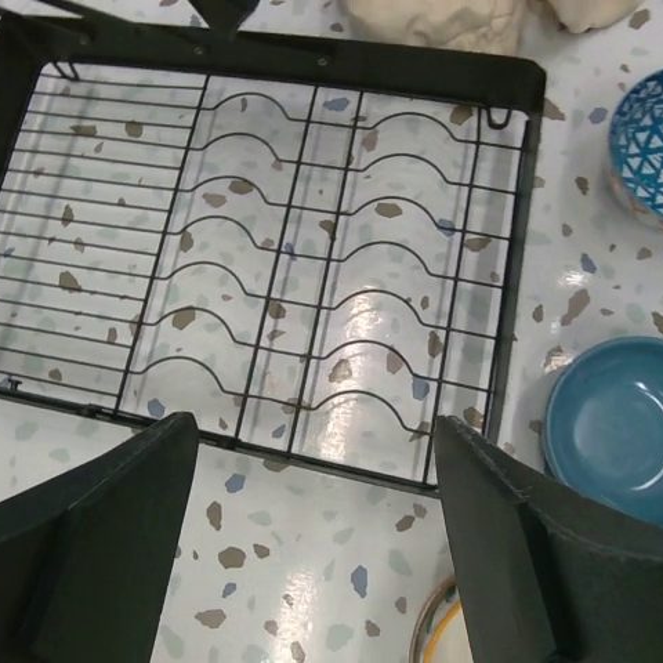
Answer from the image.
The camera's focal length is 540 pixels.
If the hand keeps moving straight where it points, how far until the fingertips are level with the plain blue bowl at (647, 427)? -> Roughly 11 centimetres ahead of the tips.
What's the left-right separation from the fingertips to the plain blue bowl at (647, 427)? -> Close to 21 centimetres to the right.
